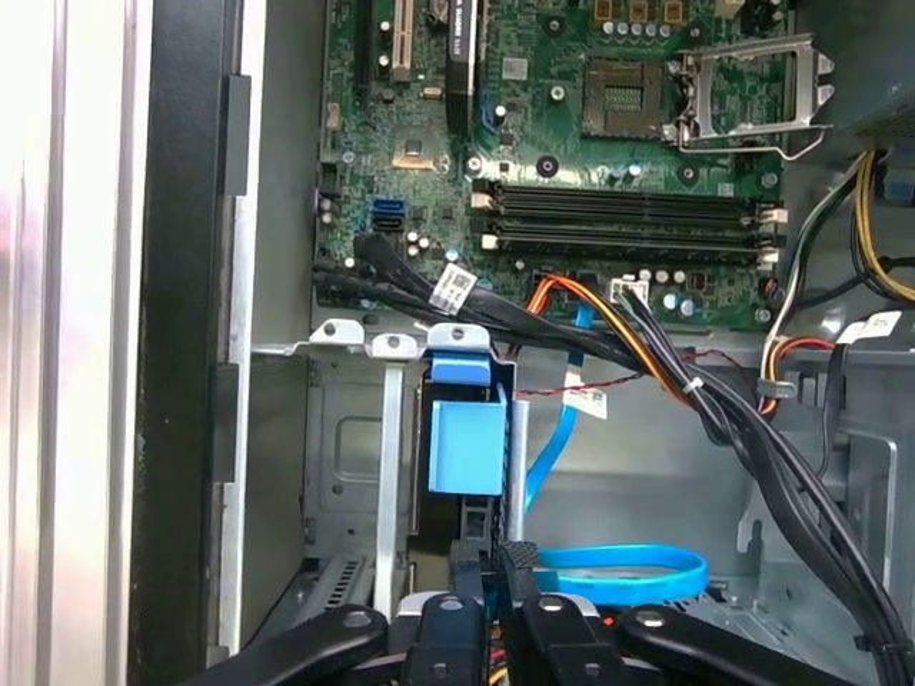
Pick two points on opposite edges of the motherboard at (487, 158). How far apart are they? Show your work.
True span ≈ 24.3 cm
Endpoints: (321, 155), (781, 165)
Span in pixels = √((781 − 321)² + (165 − 155)²) = 460 px
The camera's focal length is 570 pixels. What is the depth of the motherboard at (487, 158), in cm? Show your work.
Distance = focal length × true span ÷ span in pixels = 570 × 24.3 ÷ 460 = 30.1 cm
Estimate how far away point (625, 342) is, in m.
0.250
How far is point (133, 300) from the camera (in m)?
0.320
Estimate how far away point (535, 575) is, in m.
0.135
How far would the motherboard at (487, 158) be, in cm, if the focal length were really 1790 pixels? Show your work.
Distance = focal length × true span ÷ span in pixels = 1790 × 24.3 ÷ 460 = 94.6 cm
